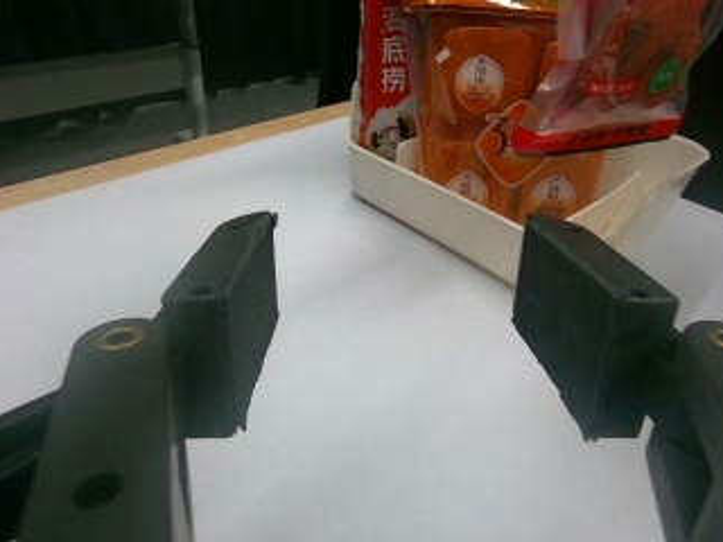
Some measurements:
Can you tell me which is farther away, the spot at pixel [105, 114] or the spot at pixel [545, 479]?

The spot at pixel [105, 114].

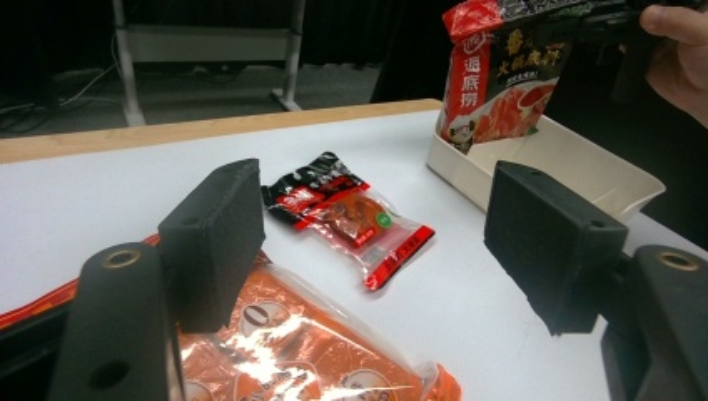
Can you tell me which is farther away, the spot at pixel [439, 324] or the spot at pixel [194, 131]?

The spot at pixel [194, 131].

